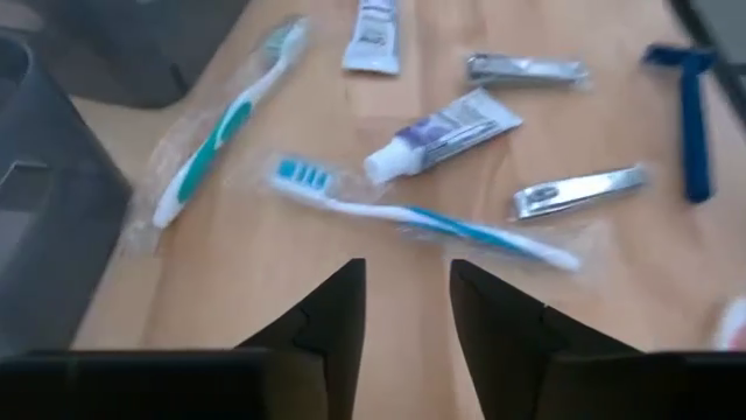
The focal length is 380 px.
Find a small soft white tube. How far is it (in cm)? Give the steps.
Position in the image: (443, 134)
Edges: (429, 116), (448, 157)
Apparent span = √((448 − 429)² + (157 − 116)²) = 45 px
Physical span ≈ 2.6 cm
Depth = focal length × physical span ÷ apparent span = 380 × 2.6 ÷ 45 = 22.0 cm
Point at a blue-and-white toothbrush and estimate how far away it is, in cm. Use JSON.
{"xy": [419, 217], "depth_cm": 18.6}
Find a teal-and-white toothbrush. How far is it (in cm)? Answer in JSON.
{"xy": [220, 126], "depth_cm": 21.3}
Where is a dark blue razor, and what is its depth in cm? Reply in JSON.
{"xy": [690, 111], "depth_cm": 22.4}
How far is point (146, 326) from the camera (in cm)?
16.8
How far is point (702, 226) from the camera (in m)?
0.198
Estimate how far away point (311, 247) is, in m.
0.187
